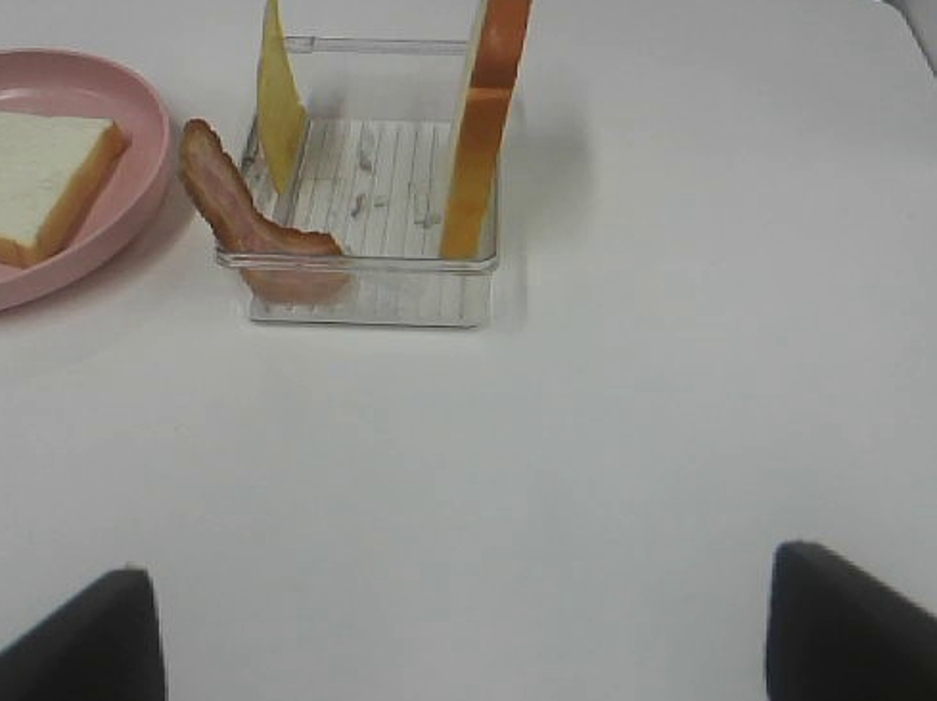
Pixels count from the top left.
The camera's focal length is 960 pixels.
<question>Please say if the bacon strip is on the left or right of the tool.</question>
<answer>left</answer>
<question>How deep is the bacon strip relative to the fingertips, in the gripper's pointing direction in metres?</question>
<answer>0.34 meters</answer>
